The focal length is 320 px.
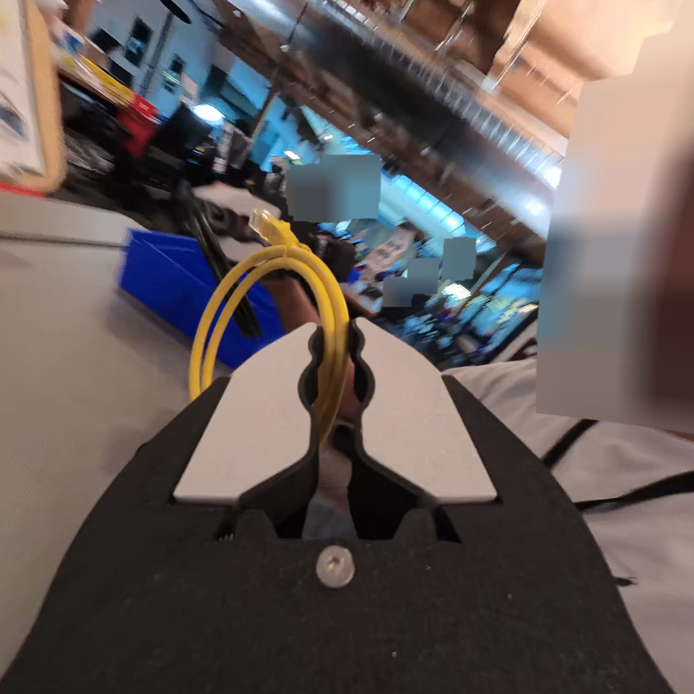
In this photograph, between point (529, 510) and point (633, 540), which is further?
point (633, 540)

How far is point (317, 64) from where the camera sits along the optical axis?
4.025 m

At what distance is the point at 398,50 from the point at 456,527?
171.80 inches

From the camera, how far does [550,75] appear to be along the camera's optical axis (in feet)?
10.771

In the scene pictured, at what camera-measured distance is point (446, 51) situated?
3.419 m

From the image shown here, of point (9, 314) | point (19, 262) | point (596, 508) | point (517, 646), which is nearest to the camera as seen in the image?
point (517, 646)

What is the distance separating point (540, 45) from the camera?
3076 millimetres

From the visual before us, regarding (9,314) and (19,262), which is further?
(19,262)

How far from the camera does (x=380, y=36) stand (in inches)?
123.85

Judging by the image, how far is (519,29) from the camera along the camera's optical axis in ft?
8.660

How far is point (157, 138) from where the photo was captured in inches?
91.19

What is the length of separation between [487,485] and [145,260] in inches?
23.80

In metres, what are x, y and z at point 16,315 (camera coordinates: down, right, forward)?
(-0.036, -0.392, 0.365)

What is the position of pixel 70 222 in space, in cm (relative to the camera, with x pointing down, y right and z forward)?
(-24.7, -55.7, 62.3)

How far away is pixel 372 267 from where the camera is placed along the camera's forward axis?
109.45 inches

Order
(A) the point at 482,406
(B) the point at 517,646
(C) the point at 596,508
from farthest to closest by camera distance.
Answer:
(C) the point at 596,508 → (A) the point at 482,406 → (B) the point at 517,646

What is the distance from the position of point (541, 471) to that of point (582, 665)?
0.033 metres

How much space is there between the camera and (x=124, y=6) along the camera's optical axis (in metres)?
4.580

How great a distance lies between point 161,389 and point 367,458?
16.62 inches

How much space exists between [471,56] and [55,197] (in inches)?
164.98

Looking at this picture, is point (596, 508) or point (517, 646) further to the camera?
point (596, 508)

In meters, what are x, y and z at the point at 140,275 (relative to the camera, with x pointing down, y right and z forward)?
(-0.120, -0.350, 0.527)

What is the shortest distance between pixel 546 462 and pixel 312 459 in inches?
14.41
